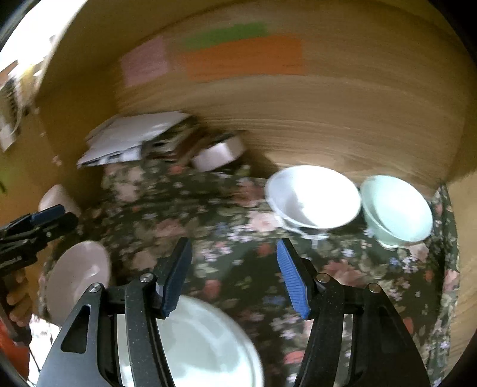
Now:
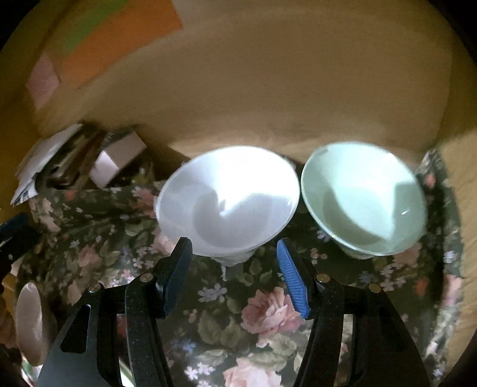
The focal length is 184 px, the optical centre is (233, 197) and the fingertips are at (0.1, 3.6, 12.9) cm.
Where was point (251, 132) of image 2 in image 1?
[328, 158]
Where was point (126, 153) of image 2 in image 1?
[236, 150]
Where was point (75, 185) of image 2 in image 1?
[180, 164]
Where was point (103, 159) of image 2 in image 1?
[219, 149]
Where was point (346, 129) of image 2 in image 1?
[389, 167]
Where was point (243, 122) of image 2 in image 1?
[326, 150]
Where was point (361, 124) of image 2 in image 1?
[399, 165]
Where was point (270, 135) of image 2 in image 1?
[341, 163]
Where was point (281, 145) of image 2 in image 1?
[347, 171]
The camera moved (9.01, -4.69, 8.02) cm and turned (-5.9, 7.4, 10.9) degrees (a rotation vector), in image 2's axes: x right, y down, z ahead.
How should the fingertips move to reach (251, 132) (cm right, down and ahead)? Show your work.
In image 1: (328, 158)
Lens distortion: too large to triangulate
Estimated depth: about 21.2 cm
Right of the camera: about 2.1 cm
Down from the camera: about -7.8 cm
Offset = (right, down, depth) - fingertips = (2.1, -7.8, 21.2) - (0.1, 3.6, 12.9) = (2.0, -11.4, 8.3) cm
Would closing now pinch that exact spot? no
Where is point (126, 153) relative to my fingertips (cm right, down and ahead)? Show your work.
In image 1: (236, 150)
Lens distortion: too large to triangulate
Estimated depth: about 21.1 cm
Right of the camera: about -14.4 cm
Down from the camera: about -5.9 cm
Offset = (right, down, depth) - fingertips = (-14.4, -5.9, 21.1) - (0.1, 3.6, 12.9) = (-14.5, -9.5, 8.2) cm
Would closing now pinch that exact spot? no
